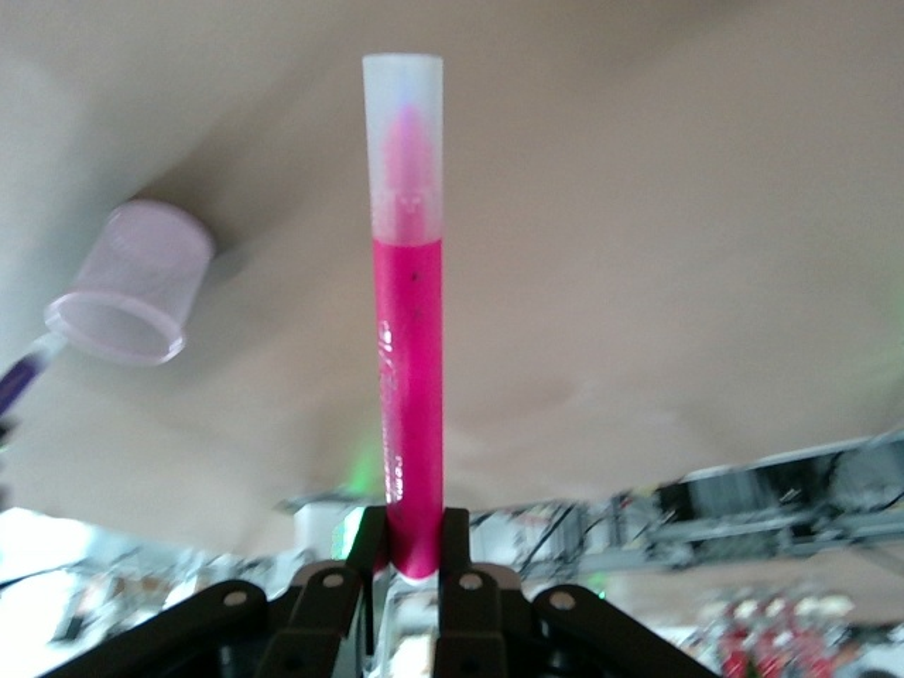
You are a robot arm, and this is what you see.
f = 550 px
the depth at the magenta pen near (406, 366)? Approximately 11.9 cm
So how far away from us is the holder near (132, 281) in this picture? Approximately 39.9 cm
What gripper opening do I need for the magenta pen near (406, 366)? Approximately 1.4 cm
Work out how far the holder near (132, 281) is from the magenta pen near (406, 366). Approximately 36.4 cm
